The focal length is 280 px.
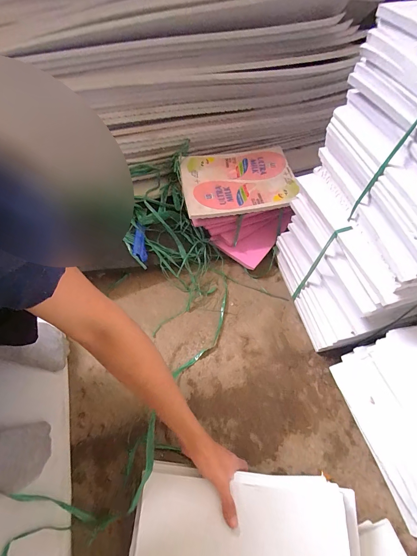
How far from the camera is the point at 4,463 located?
0.403 m

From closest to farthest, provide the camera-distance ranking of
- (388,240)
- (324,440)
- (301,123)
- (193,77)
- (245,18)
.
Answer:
(388,240), (324,440), (245,18), (193,77), (301,123)

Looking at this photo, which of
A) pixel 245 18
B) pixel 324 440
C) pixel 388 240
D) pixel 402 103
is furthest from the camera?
pixel 245 18

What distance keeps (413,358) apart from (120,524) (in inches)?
20.31

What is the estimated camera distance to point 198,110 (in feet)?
2.316

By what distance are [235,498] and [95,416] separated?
281 mm

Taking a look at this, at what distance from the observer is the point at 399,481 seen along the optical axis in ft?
1.441

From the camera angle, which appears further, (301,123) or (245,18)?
(301,123)

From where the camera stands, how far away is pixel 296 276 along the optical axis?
626 millimetres

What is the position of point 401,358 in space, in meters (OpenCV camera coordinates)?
(0.309, 0.129, 0.438)

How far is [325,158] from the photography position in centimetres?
48.5

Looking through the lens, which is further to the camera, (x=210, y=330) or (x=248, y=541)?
(x=210, y=330)

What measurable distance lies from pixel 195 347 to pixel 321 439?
0.289 m

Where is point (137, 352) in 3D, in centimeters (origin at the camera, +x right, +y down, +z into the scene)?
(-8.0, 8.5, 31.4)

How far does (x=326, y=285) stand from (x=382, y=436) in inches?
10.92

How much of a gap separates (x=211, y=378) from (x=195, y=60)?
2.228 ft

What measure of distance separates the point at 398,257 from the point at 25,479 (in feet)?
2.014

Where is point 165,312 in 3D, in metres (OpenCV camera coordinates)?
(-0.093, 0.077, 0.612)

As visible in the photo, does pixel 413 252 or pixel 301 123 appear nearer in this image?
pixel 413 252

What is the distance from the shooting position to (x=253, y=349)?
57.7 cm

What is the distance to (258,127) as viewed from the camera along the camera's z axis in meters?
0.732

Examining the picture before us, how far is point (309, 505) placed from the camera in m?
0.355

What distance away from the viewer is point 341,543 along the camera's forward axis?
0.333 meters
